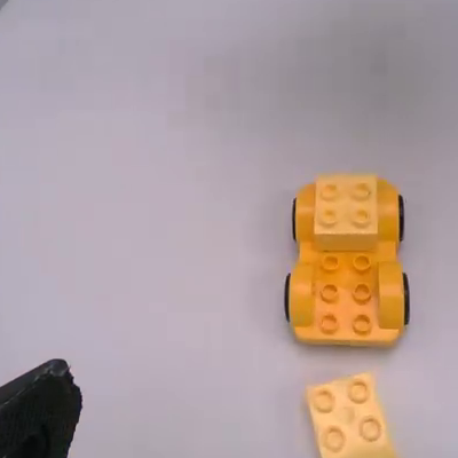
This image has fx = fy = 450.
**What's the camera's distance to the fitted block at pixel (346, 212)? Round it.**
23 cm

**Measure the gap from the fingertips to the loose yellow block at pixel (355, 433). Round it.**
12 cm

**The fitted block at pixel (346, 212), left of the hand or right of it?**
right

